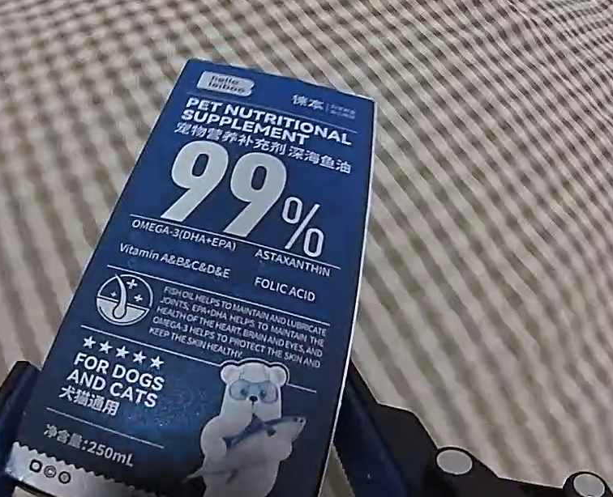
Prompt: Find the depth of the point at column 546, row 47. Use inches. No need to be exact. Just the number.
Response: 12

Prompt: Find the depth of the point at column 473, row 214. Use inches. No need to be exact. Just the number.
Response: 9

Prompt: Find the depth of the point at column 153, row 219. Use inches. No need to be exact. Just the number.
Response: 5

